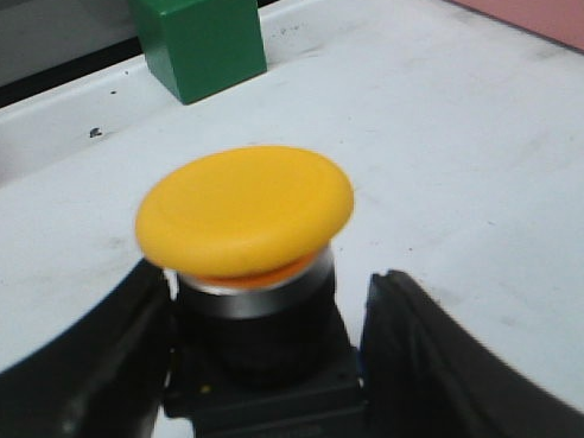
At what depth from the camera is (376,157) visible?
0.24 meters

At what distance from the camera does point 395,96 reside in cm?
26.8

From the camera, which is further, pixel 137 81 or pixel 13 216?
pixel 137 81

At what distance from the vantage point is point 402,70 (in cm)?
28.3

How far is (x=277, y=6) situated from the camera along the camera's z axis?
13.83 inches

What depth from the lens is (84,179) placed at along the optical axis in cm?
24.8

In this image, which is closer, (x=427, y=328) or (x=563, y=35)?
(x=427, y=328)

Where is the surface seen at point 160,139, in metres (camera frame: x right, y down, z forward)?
(-0.060, -0.036, 0.264)

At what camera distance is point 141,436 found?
0.326 ft

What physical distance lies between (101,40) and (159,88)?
5.1 cm

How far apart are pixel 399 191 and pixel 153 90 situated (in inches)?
5.72

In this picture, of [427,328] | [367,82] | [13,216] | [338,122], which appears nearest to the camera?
[427,328]

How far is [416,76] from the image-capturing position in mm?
278

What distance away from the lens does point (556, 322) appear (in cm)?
17.5

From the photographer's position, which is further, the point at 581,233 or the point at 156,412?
the point at 581,233

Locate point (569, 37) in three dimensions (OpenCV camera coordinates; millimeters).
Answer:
(128, -84, 268)

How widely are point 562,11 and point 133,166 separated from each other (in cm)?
20.5

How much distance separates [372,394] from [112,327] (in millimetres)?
52

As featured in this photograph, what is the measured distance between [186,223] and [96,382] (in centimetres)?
3.3

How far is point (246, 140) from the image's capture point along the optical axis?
25.6 cm

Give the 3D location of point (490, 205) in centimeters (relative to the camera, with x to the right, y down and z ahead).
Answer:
(7.1, -0.5, 21.1)

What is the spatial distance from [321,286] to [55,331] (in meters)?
0.12

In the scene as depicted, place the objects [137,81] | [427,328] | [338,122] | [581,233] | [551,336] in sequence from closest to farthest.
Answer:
[427,328] < [551,336] < [581,233] < [338,122] < [137,81]
